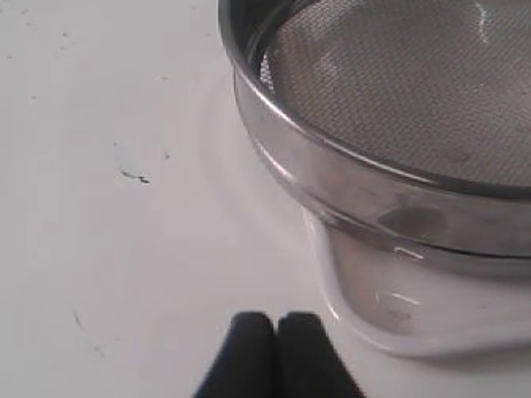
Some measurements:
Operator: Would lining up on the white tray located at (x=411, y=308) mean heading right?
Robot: yep
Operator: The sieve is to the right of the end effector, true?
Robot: yep
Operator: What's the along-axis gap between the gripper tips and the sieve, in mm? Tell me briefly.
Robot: 237 mm along the approach axis.
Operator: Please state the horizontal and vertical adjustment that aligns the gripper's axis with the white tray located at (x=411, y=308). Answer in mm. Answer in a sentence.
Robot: It's 50 mm to the right and 70 mm down in the gripper's frame.
